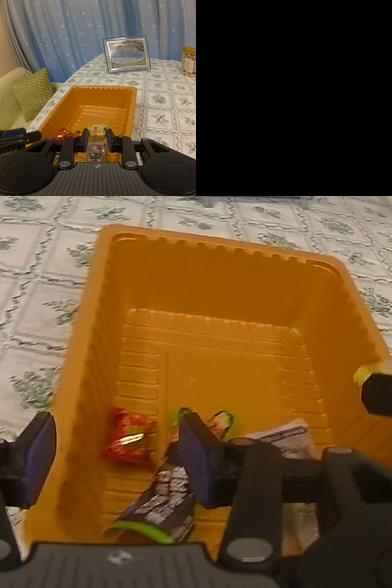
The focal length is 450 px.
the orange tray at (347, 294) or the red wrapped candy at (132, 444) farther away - the orange tray
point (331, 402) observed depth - 33.4 cm
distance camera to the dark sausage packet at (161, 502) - 23.7 cm
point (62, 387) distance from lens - 22.4 cm
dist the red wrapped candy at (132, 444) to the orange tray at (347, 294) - 21.0 cm
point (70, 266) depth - 39.7 cm
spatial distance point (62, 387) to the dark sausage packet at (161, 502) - 8.1 cm
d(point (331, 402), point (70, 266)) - 26.3 cm
